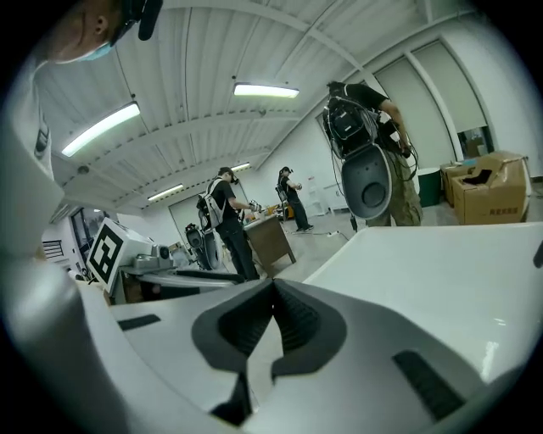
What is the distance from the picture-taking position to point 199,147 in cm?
283.8

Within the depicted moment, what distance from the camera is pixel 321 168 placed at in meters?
3.440

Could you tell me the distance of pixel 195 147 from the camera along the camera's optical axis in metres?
2.719

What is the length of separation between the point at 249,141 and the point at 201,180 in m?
2.347

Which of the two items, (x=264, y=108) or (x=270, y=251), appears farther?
(x=264, y=108)

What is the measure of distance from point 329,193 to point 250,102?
2740mm

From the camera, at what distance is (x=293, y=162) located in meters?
4.195

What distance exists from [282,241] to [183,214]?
4.418m

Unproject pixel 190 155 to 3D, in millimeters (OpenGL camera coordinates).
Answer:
(-2255, 1659, -2939)

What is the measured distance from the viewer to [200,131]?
2297 millimetres

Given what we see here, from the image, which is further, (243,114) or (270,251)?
(243,114)

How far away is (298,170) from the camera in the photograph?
4175 mm

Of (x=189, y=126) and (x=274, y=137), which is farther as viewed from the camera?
(x=274, y=137)

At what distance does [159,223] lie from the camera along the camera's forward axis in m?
3.951

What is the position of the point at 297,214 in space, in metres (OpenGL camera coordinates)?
(0.563, 0.056, -2.980)

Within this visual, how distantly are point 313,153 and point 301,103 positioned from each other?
1.400 m

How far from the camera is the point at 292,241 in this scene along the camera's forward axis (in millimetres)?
2748

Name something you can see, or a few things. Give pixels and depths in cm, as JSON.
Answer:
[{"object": "table", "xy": [270, 239], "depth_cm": 172.2}]
